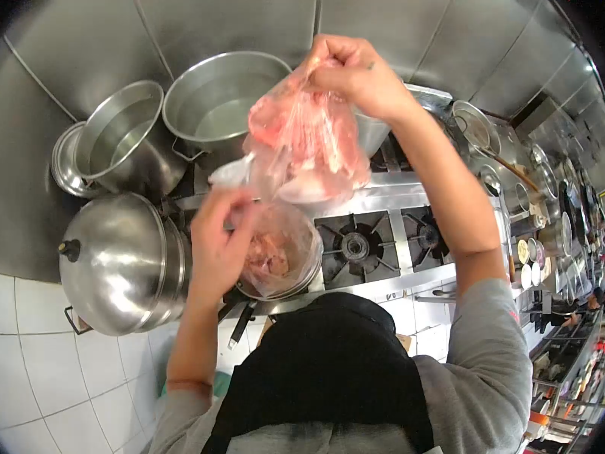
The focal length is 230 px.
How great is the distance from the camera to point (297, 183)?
31.8 cm

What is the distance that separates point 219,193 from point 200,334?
7.75 inches

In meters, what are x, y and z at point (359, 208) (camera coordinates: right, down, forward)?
(0.225, -0.075, 0.889)

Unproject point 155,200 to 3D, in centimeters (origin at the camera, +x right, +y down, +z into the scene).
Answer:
(-50.0, -9.7, 67.7)

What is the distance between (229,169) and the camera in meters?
0.31

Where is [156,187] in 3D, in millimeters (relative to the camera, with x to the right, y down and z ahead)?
(-487, -139, 661)

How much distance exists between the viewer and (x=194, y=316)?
0.27 m

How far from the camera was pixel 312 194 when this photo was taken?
317 millimetres

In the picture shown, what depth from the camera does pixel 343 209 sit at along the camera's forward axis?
2.857 feet

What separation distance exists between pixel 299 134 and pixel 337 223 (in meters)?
0.62

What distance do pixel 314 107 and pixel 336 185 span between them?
0.351 ft

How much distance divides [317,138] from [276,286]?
0.46 meters

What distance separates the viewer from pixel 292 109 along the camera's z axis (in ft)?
0.78

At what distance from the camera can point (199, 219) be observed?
26.3 cm

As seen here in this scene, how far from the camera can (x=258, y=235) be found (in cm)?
63.9

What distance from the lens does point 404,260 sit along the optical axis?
834 millimetres
